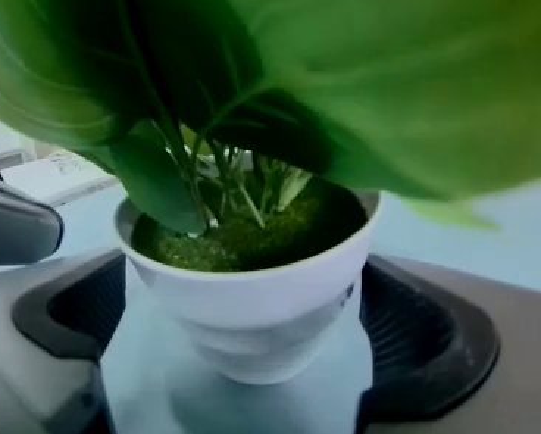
Estimate how far from the lens point (77, 217) is. I need it in centimetres. Digits only.
27.5
In this picture, how far from the camera is point (349, 344)? I need it in centimetres. Digits only.
12.9
What's the distance from my viewpoint to point (399, 221)? I need it in centimetres. Digits only.
22.6
